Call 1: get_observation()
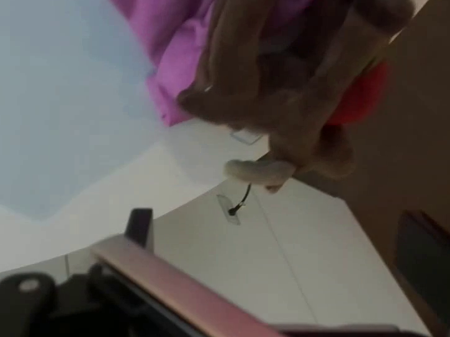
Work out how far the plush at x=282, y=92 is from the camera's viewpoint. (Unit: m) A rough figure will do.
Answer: 0.30 m
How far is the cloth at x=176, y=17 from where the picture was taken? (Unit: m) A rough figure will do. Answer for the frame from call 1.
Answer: 0.31 m
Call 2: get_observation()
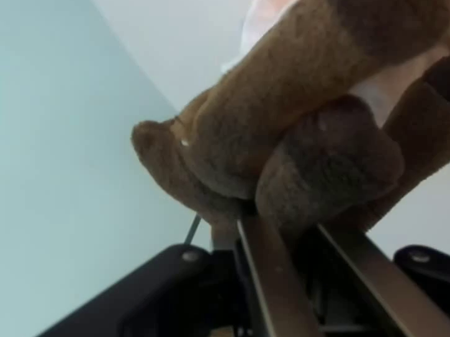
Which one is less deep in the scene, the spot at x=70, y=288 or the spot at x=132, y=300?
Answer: the spot at x=132, y=300
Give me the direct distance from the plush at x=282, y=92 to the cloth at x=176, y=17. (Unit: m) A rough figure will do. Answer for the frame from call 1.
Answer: 0.09 m
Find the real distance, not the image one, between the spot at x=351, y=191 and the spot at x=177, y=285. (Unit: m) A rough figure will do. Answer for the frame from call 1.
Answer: 2.66 m
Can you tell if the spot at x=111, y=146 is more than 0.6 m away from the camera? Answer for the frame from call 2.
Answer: yes
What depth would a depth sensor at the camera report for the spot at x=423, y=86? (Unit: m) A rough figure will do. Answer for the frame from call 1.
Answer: 2.20 m
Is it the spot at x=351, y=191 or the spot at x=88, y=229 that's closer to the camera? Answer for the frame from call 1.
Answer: the spot at x=88, y=229
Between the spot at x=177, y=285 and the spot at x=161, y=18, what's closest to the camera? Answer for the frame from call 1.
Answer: the spot at x=177, y=285
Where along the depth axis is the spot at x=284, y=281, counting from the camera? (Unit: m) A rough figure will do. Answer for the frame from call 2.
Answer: 0.10 m
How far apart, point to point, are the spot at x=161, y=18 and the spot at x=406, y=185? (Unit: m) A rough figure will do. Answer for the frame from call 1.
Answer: 2.70 m
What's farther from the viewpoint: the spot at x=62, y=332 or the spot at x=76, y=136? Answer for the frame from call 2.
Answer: the spot at x=76, y=136
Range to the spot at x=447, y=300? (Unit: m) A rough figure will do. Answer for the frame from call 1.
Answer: 0.14 m
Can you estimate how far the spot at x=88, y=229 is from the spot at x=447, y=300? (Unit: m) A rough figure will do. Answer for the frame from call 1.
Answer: 0.38 m
